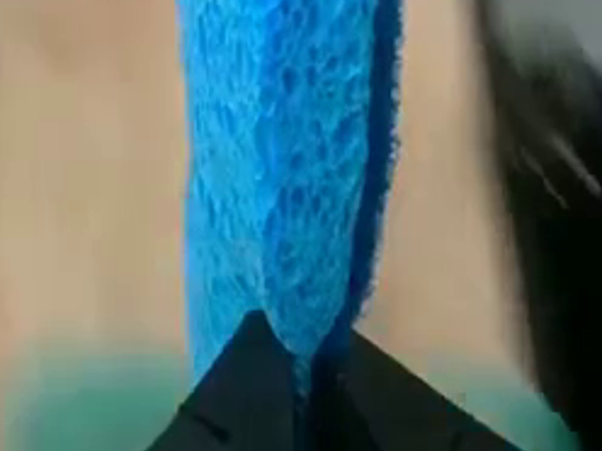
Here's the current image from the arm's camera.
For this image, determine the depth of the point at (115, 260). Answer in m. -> 0.310 m
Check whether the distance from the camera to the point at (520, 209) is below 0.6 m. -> yep
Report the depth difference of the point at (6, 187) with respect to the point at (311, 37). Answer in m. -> 0.212 m
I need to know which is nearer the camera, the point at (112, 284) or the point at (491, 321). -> the point at (112, 284)
